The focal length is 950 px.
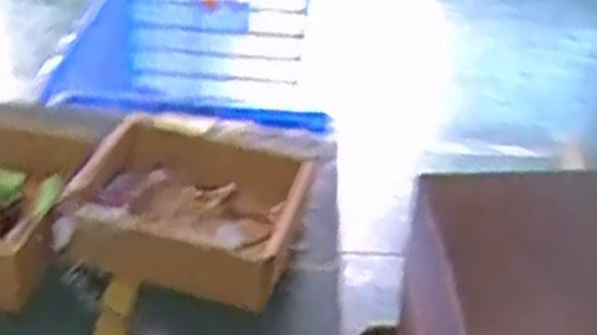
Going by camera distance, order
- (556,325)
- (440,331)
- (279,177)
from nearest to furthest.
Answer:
(279,177), (440,331), (556,325)

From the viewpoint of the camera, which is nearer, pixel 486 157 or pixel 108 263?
pixel 108 263

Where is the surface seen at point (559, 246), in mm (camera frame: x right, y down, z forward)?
(322, 98, 1174)

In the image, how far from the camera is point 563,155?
250.3cm

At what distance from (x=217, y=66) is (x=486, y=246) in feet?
4.25

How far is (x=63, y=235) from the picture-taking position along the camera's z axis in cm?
67.6

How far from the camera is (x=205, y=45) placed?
2300 mm

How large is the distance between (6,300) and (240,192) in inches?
8.84

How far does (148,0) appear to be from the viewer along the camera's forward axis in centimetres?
220.2

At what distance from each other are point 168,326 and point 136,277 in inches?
1.77

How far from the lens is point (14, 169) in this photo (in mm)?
799

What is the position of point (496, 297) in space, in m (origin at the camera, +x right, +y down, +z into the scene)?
(0.260, 0.171, 1.249)

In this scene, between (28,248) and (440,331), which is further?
(440,331)

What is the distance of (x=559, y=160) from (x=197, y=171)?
1.81 meters

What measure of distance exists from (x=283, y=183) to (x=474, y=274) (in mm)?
547

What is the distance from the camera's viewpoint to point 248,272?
0.66 meters

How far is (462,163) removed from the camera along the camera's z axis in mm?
2429

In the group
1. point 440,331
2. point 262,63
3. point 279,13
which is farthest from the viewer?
point 262,63

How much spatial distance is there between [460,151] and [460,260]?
3.843ft

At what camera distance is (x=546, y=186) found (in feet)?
3.61

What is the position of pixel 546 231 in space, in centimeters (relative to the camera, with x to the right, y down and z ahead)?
(30.2, 7.8, 115.4)

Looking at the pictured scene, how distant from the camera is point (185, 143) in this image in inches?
31.27

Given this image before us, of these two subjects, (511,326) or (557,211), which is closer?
(557,211)
